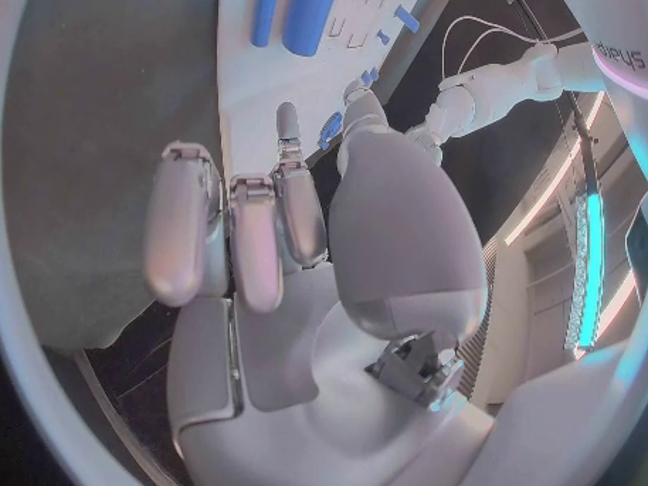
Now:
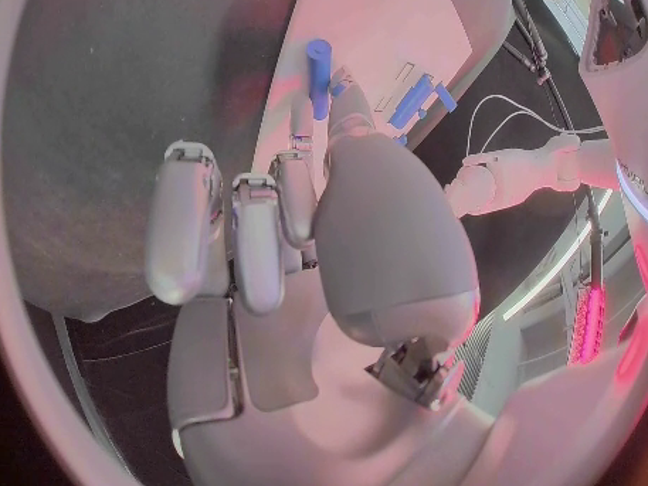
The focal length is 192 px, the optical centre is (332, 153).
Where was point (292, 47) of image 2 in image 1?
out of view
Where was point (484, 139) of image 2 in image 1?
[458, 61]
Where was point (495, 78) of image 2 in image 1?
[462, 1]
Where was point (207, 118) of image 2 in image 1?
[169, 65]
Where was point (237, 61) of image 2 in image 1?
[186, 3]
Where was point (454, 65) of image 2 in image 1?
out of view
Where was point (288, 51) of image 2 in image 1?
out of view
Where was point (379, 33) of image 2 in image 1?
out of view
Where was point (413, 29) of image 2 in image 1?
out of view
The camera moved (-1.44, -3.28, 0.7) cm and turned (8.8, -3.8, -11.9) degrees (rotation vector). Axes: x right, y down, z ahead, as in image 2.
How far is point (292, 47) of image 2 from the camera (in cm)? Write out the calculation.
Same point in image 1: out of view, so can't triangulate
Estimated depth ≈ 9.7 cm
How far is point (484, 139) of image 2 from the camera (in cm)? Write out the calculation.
Same point in image 1: (458, 61)
Lens distortion: too large to triangulate
Estimated depth ≈ 61.9 cm
